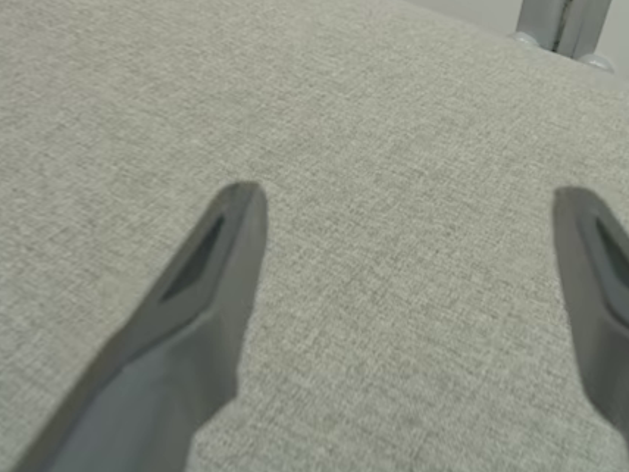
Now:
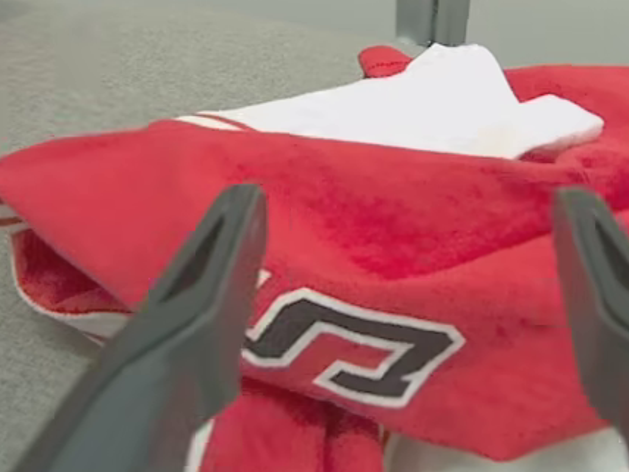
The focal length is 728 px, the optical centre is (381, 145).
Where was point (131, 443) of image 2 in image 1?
on the gripper
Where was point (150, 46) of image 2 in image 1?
[250, 9]
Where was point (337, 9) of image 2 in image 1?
out of view
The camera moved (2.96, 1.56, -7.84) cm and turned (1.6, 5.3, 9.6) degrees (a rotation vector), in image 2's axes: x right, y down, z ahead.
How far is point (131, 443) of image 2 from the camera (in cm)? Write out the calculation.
In image 1: it moves with the camera, so can't triangulate
Depth by eye: about 6.8 cm
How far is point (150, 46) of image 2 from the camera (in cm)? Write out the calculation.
In image 1: (250, 9)
Lens distortion: small
With the camera's turn undone = (250, 9) rotated by (-1.6, -5.3, -9.6) degrees = (160, 57)
Parallax in y = 57 - 46 = 11 px
Pixels from centre = 57 - 145 = -88 px
Depth = (focal length * move down - pixels from centre * move ahead) / parallax = (728 * 1.56 - (-88) * (-7.84)) / 11 = (1135.68 - 689.92) / 11 = 445.76 / 11 = 40.5 cm
